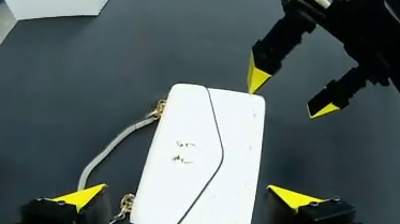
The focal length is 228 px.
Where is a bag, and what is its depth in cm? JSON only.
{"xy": [204, 163], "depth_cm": 25.3}
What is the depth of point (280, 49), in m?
0.172
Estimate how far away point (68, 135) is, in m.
0.332
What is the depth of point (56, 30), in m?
0.460
